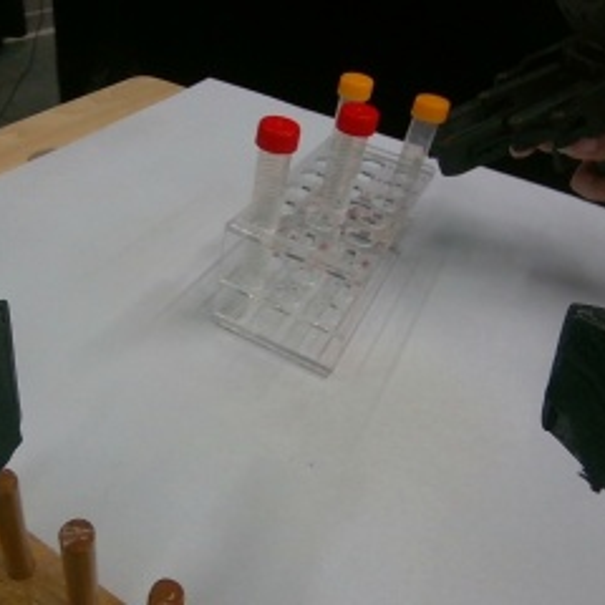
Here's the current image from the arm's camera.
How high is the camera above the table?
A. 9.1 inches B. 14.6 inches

A.

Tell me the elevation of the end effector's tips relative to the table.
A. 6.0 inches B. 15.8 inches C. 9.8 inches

A.

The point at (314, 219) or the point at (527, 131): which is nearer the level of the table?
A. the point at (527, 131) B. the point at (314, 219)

B.

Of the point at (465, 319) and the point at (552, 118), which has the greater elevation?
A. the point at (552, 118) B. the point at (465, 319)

A.

